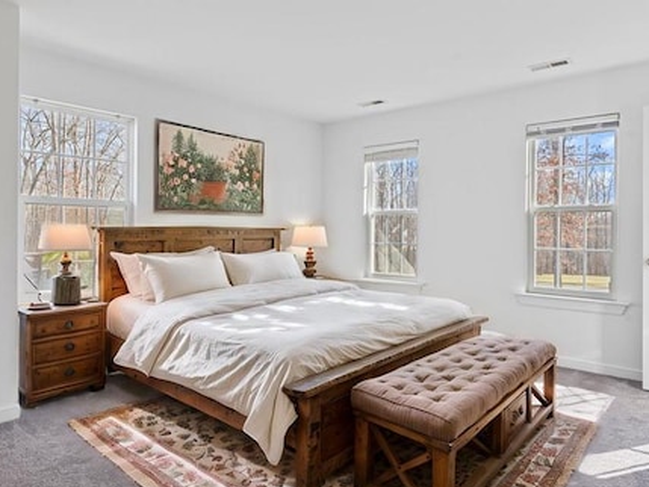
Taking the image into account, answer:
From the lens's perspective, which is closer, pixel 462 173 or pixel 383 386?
pixel 383 386

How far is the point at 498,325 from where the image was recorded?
4.56 m

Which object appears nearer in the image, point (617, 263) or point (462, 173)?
point (617, 263)

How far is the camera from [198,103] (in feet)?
14.5

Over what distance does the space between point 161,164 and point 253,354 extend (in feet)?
7.84

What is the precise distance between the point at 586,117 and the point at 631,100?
0.33m

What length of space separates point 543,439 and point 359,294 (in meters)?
1.64

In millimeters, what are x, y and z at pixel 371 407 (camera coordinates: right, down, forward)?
(197, 697, 2085)

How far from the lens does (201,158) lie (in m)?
4.42

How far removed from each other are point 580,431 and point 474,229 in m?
2.20

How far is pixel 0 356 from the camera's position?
276 centimetres

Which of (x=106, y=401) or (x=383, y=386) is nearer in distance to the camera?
(x=383, y=386)

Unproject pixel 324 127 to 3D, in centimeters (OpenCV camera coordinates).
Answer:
(-1, -145, 583)

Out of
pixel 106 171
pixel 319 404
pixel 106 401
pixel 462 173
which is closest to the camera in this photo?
pixel 319 404

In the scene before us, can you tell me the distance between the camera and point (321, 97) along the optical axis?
15.2 feet

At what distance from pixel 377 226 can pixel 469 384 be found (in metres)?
3.39

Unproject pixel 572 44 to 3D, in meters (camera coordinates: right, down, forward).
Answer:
(1.73, -1.40, 3.31)

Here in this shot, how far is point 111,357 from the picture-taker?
3.54 m

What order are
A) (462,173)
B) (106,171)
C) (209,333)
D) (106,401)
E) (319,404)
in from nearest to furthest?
(319,404)
(209,333)
(106,401)
(106,171)
(462,173)

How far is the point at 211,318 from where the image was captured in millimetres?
2931

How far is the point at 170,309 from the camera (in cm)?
305

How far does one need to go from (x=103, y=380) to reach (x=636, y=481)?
3.17 meters

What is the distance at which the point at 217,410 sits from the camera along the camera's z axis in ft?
8.30
